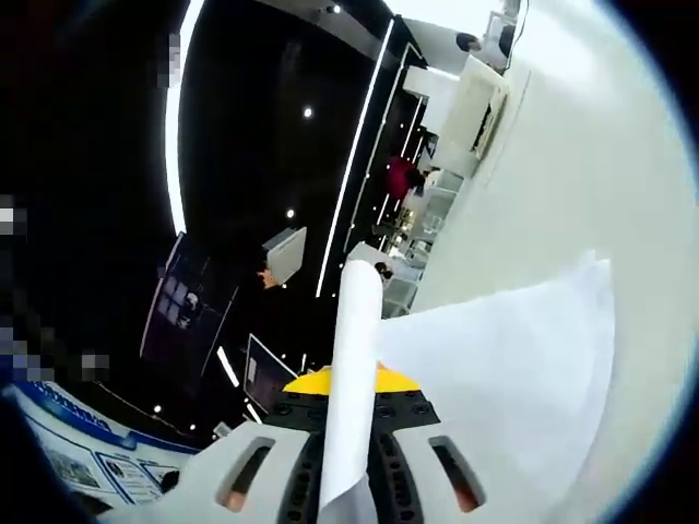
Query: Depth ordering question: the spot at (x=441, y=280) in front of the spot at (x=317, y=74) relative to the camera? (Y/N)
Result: Y
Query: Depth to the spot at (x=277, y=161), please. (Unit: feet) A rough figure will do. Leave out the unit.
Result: 9
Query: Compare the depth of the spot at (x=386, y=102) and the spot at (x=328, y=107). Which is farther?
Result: spot at (x=386, y=102)
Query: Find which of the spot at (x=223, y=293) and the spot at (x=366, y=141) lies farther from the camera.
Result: spot at (x=366, y=141)
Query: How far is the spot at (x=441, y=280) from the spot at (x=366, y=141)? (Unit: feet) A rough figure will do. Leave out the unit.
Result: 17
